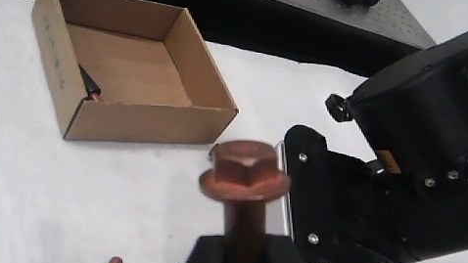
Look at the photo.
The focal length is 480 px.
Assuming the camera doesn't move, which way should the cardboard box at (x=142, y=50) be pushed sideways so it sits in the horizontal centre of the image?

right

Is the cardboard box at (x=142, y=50) too wide for fingers limited to a 24 centimetres opening? Return a boolean.

false

